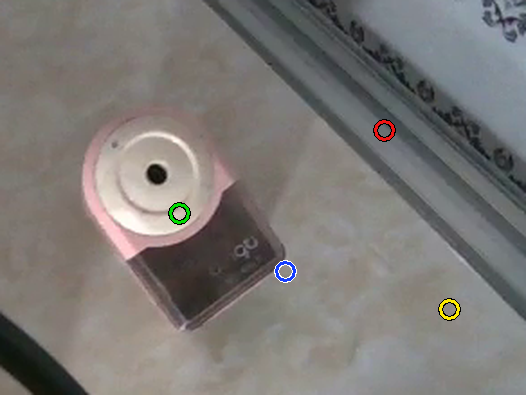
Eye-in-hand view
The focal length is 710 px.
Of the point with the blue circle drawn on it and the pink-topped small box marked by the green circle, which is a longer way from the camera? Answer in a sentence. The point with the blue circle drawn on it.
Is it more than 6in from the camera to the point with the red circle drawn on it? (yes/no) yes
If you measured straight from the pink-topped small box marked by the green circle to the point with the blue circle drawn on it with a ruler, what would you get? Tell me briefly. ~3.2in
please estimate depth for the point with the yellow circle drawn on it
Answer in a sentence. It's roughly 12.9in from the lens.
